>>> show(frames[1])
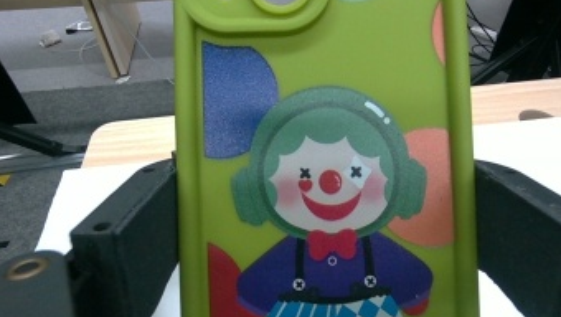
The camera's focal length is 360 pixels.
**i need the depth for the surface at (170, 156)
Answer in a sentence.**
From the viewpoint of this photo, the surface at (170, 156) is 40.8 cm away.

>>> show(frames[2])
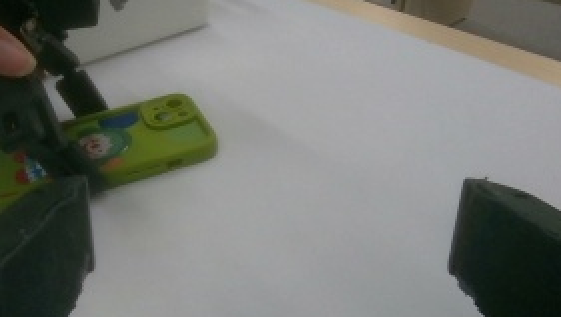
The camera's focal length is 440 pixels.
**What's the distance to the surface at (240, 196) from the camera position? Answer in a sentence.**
The estimated depth of the surface at (240, 196) from the camera is 26.7 cm.

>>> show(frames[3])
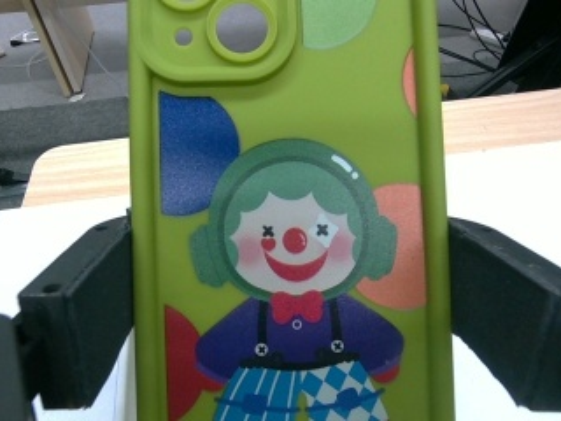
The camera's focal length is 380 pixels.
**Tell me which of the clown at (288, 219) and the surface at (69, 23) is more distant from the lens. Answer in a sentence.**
Comparing the clown at (288, 219) with the surface at (69, 23), the object at greater depth is the surface at (69, 23).

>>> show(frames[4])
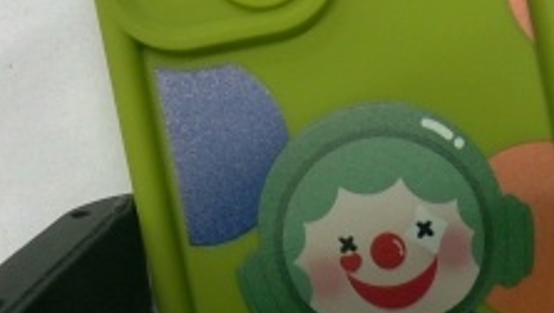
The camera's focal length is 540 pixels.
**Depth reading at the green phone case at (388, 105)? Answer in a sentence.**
In camera coordinates, the green phone case at (388, 105) has a depth of 9.1 cm.

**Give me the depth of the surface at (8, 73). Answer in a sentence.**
The distance between the lens and the surface at (8, 73) is 10.6 cm.

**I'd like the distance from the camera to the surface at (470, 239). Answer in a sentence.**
The distance from the camera to the surface at (470, 239) comes out to 8.8 cm.

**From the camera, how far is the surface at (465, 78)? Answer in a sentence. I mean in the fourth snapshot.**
The surface at (465, 78) sits 9.1 cm from the camera.

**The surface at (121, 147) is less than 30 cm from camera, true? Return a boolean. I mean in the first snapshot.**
false

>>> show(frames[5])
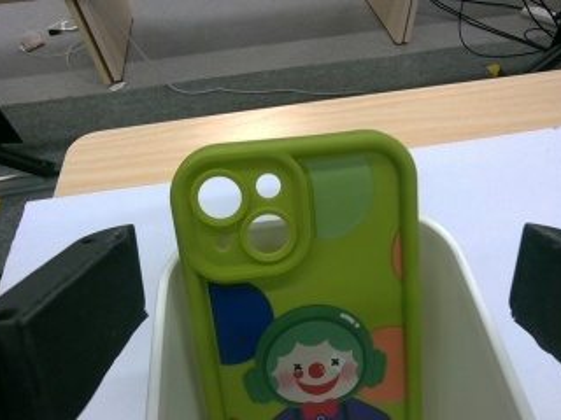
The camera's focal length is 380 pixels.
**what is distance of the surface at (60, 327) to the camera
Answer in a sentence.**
The image puts the surface at (60, 327) at a depth of 6.3 cm.

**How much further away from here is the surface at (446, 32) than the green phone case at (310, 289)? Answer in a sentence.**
The extra depth of the surface at (446, 32) over the green phone case at (310, 289) is 155.4 cm.

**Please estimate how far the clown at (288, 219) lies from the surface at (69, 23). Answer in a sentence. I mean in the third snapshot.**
A string stretched from the clown at (288, 219) to the surface at (69, 23) would measure 184.5 cm.

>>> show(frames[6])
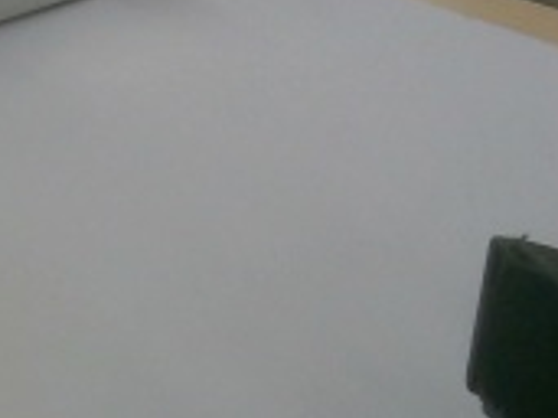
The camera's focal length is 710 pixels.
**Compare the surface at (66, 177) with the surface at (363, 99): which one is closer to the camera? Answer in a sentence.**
Checking the surface at (66, 177) against the surface at (363, 99), the one with less depth is the surface at (66, 177).

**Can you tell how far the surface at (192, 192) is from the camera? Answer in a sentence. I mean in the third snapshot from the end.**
Relative to the camera, the surface at (192, 192) sits at a depth of 9.4 cm.

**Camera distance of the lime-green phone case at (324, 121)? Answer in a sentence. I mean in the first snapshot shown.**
The lime-green phone case at (324, 121) appears at a camera distance of 8.3 cm.

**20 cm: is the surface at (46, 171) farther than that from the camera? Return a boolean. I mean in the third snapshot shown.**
true

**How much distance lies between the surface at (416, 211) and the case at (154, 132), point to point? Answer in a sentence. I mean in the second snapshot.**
The estimated distance from the case at (154, 132) to the surface at (416, 211) is 17.8 cm.

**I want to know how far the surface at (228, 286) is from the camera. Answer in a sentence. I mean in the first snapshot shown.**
In camera coordinates, the surface at (228, 286) has a depth of 8.5 cm.

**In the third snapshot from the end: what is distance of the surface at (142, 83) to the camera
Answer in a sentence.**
The range from the camera to the surface at (142, 83) is 9.5 cm.

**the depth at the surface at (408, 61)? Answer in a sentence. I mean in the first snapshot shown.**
The depth at the surface at (408, 61) is 8.3 cm.

